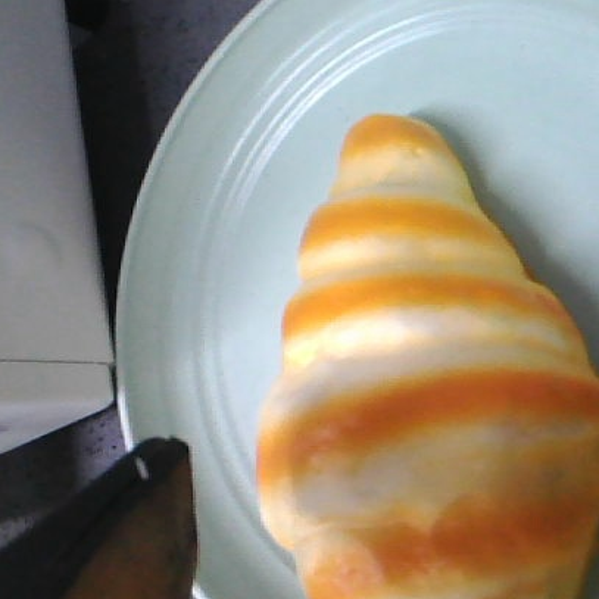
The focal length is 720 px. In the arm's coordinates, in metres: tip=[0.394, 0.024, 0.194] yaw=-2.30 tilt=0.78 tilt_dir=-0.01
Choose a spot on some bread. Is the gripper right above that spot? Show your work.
Bread: pixel (433, 423)
Going straight down, the gripper lands at: (447, 481)
Offset right in the image ≈ -0.002 m
Offset up in the image ≈ 0.011 m
Image right, in the arm's axes = (cos(yaw), sin(yaw)) = (cos(-2.30), sin(-2.30)) = (-0.666, -0.746)
Image up, in the arm's axes = (-sin(yaw), cos(yaw)) = (0.746, -0.666)
Move = offset right × image right + offset up × image up = -0.002 × (-0.666, -0.746) + 0.011 × (0.746, -0.666) = (0.010, -0.006) m
Goal = tip + move = (0.394, 0.024) + (0.010, -0.006) = (0.404, 0.018) m
Distance to move = √(0.010² + (-0.006)²) = 0.012 m
Lined up (within 0.02 m)? 0.012 < 0.02, so yes
